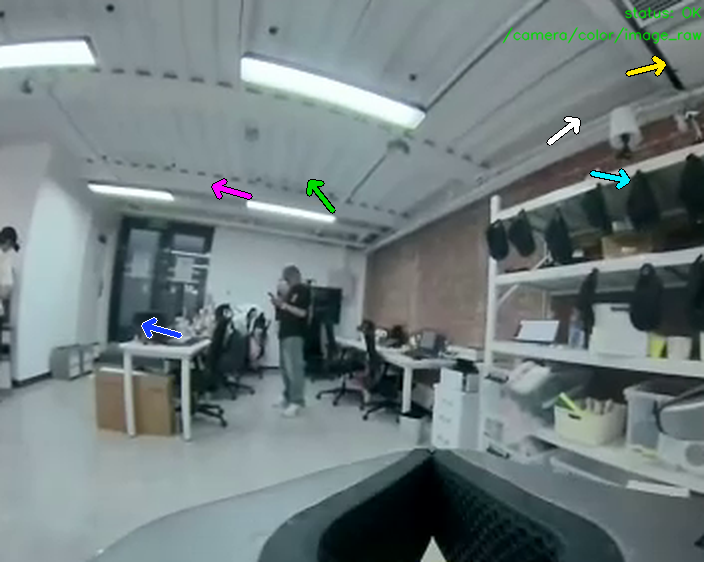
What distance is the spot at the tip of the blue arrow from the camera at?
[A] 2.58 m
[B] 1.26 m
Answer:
A
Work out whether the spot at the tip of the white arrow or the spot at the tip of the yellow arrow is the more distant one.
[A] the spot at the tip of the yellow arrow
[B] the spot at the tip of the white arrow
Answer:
B
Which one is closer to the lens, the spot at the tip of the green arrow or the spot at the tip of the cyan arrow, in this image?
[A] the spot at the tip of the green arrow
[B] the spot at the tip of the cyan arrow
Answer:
B
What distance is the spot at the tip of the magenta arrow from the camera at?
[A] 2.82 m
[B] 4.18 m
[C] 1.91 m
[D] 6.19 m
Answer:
B
